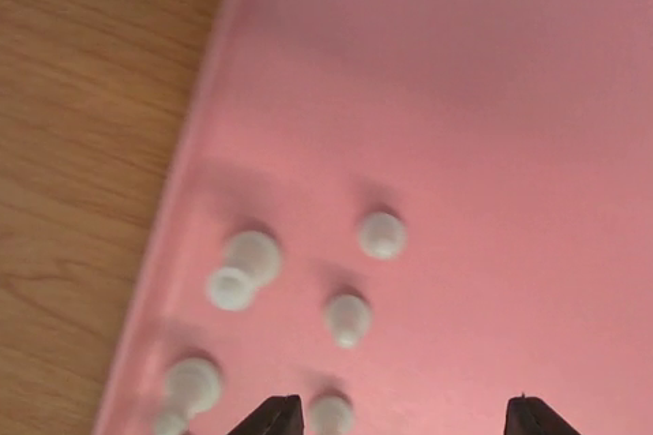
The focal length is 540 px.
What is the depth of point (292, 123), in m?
0.176
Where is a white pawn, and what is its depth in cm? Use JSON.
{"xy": [330, 415], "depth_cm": 19.5}
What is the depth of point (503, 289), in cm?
19.3
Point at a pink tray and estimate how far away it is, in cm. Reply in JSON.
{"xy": [590, 98], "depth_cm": 18.3}
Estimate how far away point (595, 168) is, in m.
0.188
